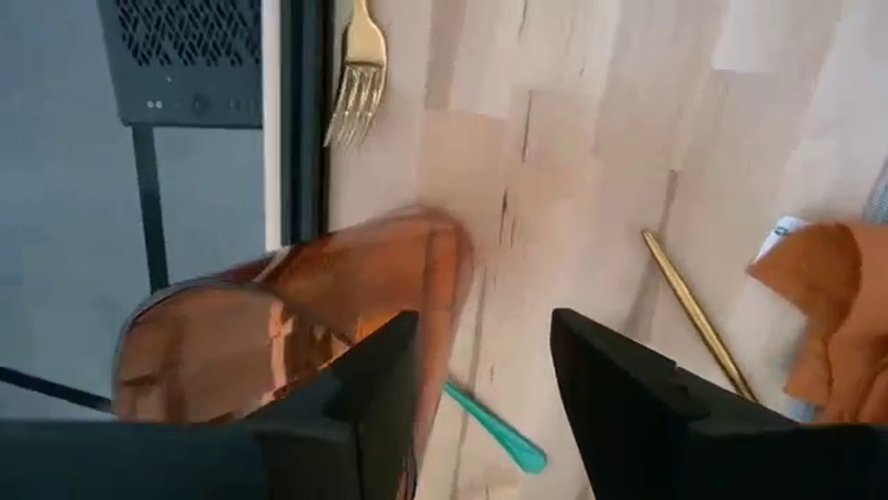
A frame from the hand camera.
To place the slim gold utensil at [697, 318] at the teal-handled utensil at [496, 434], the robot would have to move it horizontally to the left in the image.
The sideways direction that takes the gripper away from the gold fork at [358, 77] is right.
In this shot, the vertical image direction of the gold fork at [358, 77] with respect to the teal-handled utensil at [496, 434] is up.
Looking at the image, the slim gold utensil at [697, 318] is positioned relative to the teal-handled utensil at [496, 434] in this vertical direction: up.
